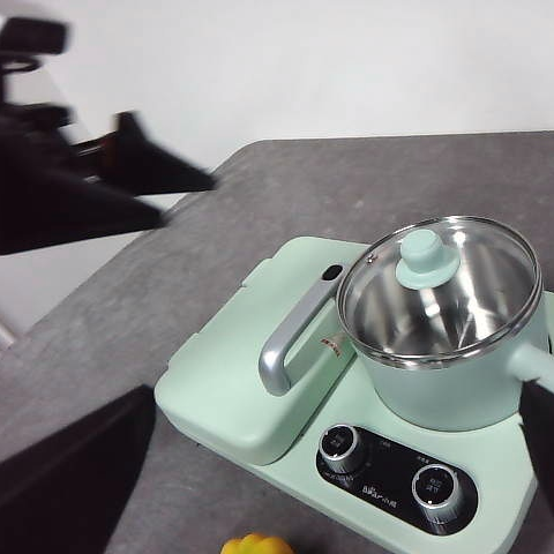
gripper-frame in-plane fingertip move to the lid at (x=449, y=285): right by 0.082 m, down by 0.072 m
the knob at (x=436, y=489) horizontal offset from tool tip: right by 0.067 m
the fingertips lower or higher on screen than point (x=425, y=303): lower
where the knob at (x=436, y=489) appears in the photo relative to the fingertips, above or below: below
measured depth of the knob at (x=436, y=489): 0.354 m
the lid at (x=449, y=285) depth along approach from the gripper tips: 0.246 m
